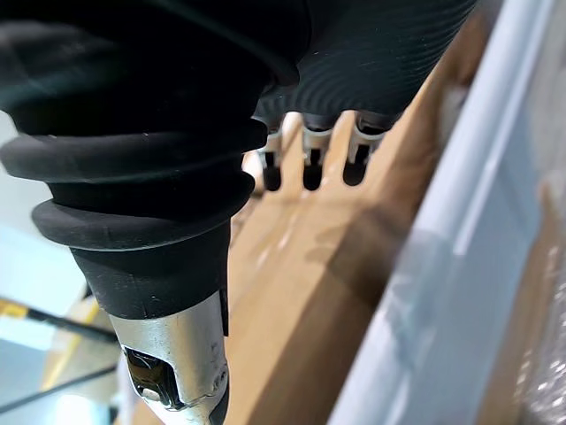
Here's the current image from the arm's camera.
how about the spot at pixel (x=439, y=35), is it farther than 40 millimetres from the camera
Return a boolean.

true

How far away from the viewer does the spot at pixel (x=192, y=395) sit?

It's about 82 millimetres away.

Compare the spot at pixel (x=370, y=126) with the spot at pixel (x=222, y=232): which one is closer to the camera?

The spot at pixel (x=222, y=232) is nearer the lens.

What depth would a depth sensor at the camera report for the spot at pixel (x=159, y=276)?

About 63 millimetres from the camera.

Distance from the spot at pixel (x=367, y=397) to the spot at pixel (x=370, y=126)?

Estimated: 134 millimetres.

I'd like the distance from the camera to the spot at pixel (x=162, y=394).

Maybe 78 millimetres.

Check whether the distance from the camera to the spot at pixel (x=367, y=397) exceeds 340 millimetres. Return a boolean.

false

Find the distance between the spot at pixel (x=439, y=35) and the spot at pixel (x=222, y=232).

Around 69 millimetres.

